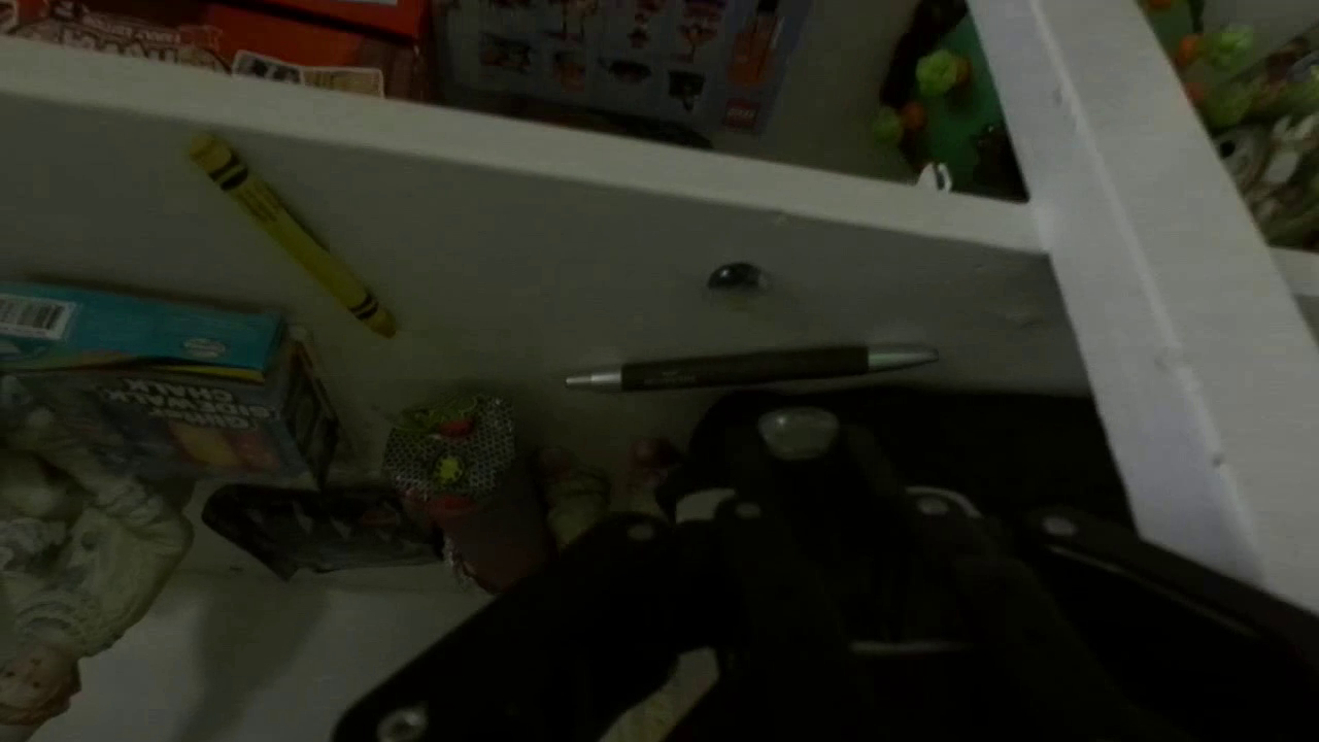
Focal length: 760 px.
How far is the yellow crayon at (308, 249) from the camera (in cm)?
23.0
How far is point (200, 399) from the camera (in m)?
0.256
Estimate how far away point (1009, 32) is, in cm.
26.5
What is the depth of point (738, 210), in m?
0.220
